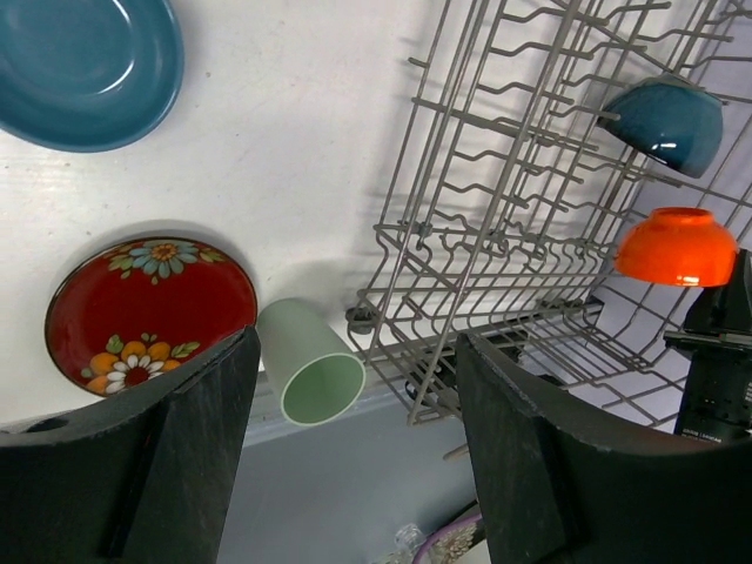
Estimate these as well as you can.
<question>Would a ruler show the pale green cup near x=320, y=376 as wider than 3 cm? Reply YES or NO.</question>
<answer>YES</answer>
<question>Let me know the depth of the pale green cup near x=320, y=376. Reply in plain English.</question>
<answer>From where the picture was taken, the pale green cup near x=320, y=376 is about 43.6 cm away.</answer>
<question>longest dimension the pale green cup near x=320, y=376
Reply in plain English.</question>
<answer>The span of the pale green cup near x=320, y=376 along its longest direction is 11.8 cm.</answer>
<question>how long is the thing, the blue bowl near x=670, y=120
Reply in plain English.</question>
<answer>Judging from the image, the blue bowl near x=670, y=120 is about 10.4 cm long.</answer>
